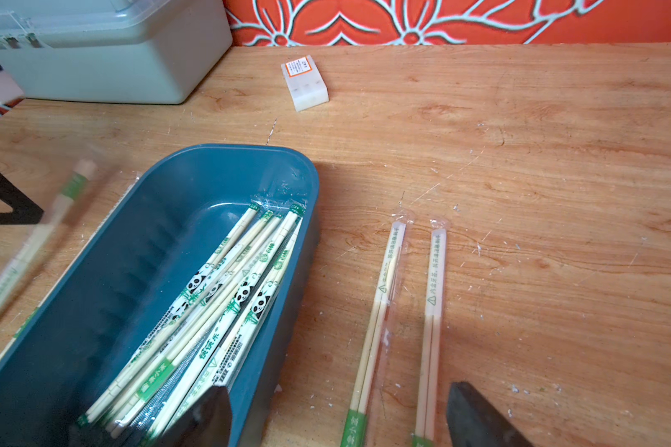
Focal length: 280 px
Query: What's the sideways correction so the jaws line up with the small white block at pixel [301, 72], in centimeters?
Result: Left 5.8 cm.
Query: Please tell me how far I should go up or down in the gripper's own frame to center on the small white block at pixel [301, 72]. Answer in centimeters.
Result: Up 10.7 cm.
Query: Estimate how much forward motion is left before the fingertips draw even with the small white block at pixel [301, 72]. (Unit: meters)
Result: Approximately 0.398 m.
